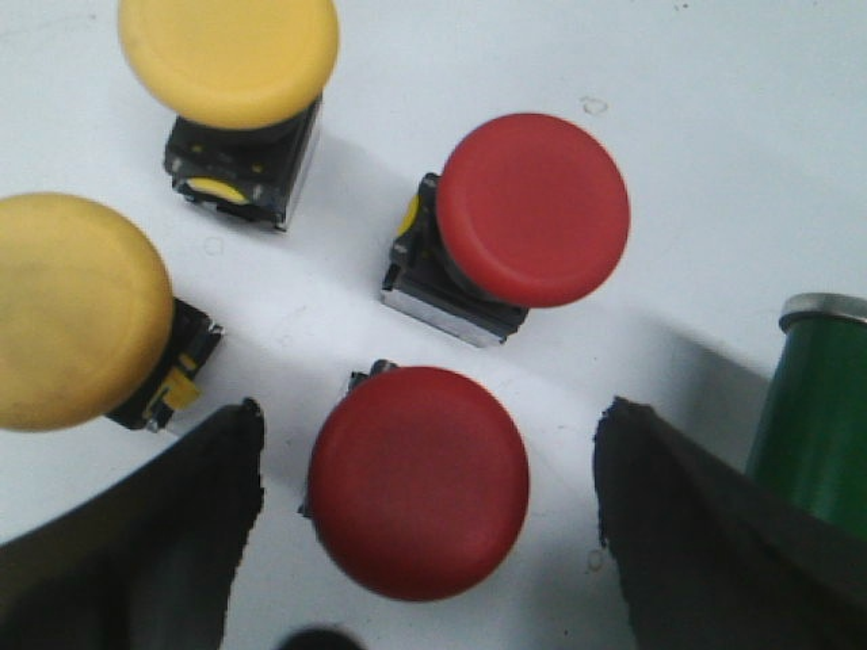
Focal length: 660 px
Reading the photo as a north-up map, which of the round red domed button cap at pixel (420, 480) or the yellow domed button at pixel (86, 290) would you reach first when walking in from its northern edge?
A. the round red domed button cap B. the yellow domed button
B
Someone behind the camera has a finger on the yellow domed button at pixel (86, 290). Should I tell them to slide it left or right to reach the round red domed button cap at pixel (420, 480)?
A. left B. right
B
Which should a helper touch first if told to work through the objects from right to left in this photo, the yellow domed button at pixel (86, 290) or the round red domed button cap at pixel (420, 480)?
A. the yellow domed button B. the round red domed button cap
B
Rotating the picture 90 degrees counterclockwise, which would sit farther right, the round red domed button cap at pixel (420, 480) or the yellow domed button at pixel (86, 290)?
A. the round red domed button cap B. the yellow domed button
A
